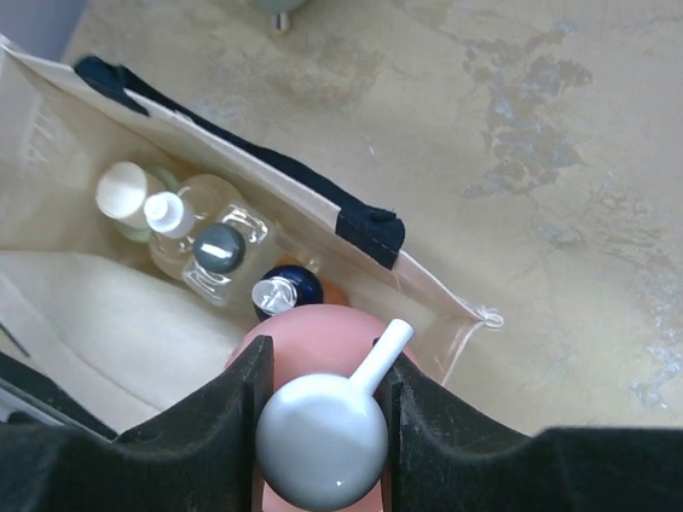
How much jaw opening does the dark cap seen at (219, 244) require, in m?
~0.035 m
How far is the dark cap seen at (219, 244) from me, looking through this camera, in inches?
~13.0 in
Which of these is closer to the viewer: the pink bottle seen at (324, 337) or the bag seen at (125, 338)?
the pink bottle
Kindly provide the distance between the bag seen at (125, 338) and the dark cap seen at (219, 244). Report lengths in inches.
~4.0 in
